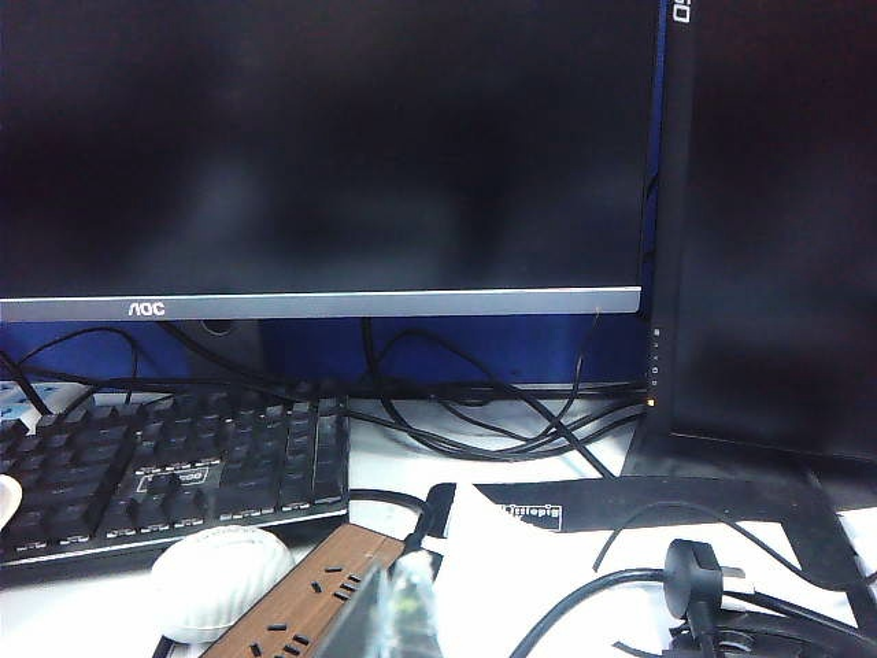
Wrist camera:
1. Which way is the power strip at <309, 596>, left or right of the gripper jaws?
The power strip at <309, 596>? left.
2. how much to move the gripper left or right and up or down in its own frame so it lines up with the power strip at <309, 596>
Move the gripper 2.4 inches to the left and 7.4 inches down.
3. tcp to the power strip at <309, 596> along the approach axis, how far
5.0 inches ahead.
